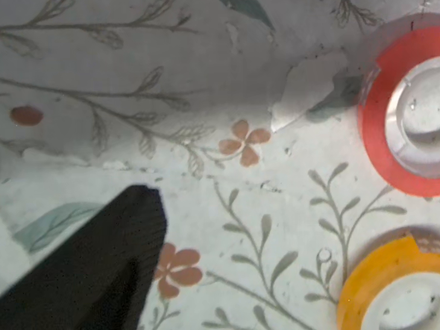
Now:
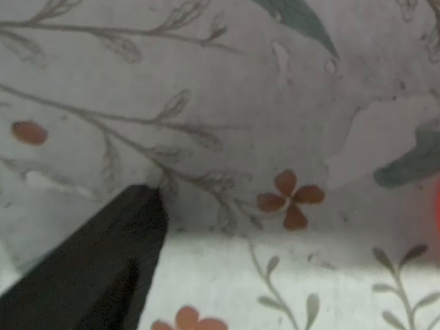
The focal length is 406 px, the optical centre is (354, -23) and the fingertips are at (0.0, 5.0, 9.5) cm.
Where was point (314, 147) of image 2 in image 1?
[261, 99]
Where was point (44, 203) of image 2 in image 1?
[40, 174]
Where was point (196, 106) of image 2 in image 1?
[168, 78]
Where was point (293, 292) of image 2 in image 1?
[250, 216]
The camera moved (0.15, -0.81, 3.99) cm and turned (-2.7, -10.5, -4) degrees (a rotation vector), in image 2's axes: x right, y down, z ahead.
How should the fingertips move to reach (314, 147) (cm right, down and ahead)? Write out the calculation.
Same point in image 1: (261, 99)
Lens distortion: small
Without the rotation = (261, 99) rotated by (2.7, 10.5, 4) degrees = (330, 72)
Parallax in y = 72 - 147 = -75 px
Pixels from centre = 72 - (-23) = 95 px
Depth = (focal length · move down - pixels from centre · move ahead) / parallax = (406 · (-0.81) - 95 · 3.99) / (-75) = (-328.86 - 379.05) / (-75) = -707.91 / (-75) = 9.4 cm
Right of the camera ≈ -0.9 cm
Down from the camera ≈ 3.7 cm
Offset = (right, down, depth) - fingertips = (-0.9, 3.7, 9.4) - (0.0, 5.0, 9.5) = (-0.9, -1.3, -0.1) cm
Would closing now pinch that exact spot? maybe
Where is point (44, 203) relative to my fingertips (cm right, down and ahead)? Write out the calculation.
Same point in image 1: (40, 174)
Lens distortion: small
Without the rotation = (40, 174) rotated by (2.7, 10.5, 4) degrees = (139, 114)
Parallax in x = 139 - 44 = 95 px
Pixels from centre = 139 - 354 = -215 px
Depth = (focal length · move right - pixels from centre · move ahead) / parallax = (406 · 0.15 - (-215) · 3.99) / 95 = (60.9 - (-857.85)) / 95 = 918.75 / 95 = 9.7 cm
Right of the camera ≈ -7.4 cm
Down from the camera ≈ 5.1 cm
Offset = (right, down, depth) - fingertips = (-7.4, 5.1, 9.7) - (0.0, 5.0, 9.5) = (-7.4, 0.1, 0.2) cm
Would closing now pinch that exact spot? no
